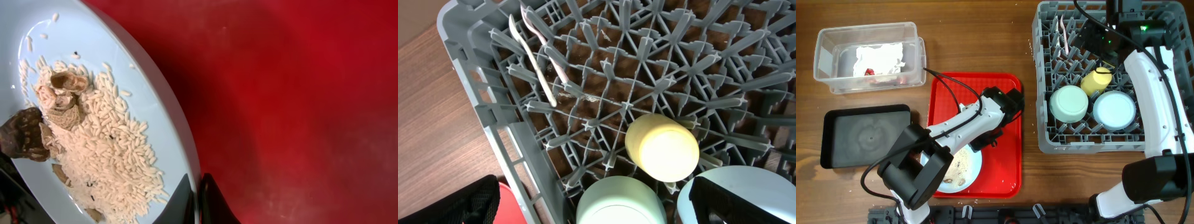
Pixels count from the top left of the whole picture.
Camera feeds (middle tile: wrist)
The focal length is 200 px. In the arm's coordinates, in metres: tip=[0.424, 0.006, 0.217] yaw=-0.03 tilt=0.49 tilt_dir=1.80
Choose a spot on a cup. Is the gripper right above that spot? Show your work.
Cup: at (662, 146)
Spot straight below the gripper: (614, 140)
Gap right in the image ≈ 0.051 m
Gap up in the image ≈ 0.006 m, after correcting for the viewing angle (in raw pixels, the point is below the landing spot)
Image right, in the arm's axes = (cos(yaw), sin(yaw)) = (cos(-0.03), sin(-0.03)) = (1.000, -0.030)
Image up, in the arm's axes = (-sin(yaw), cos(yaw)) = (0.030, 1.000)
Move = gap right × image right + gap up × image up = 0.051 × (1.000, -0.030) + 0.006 × (0.030, 1.000) = (0.051, 0.004) m
Target = tip + move = (0.424, 0.006) + (0.051, 0.004) = (0.475, 0.010) m
Distance to move = √(0.051² + 0.004²) = 0.051 m
Lined up (within 0.02 m)? 0.051 ≥ 0.02, so no
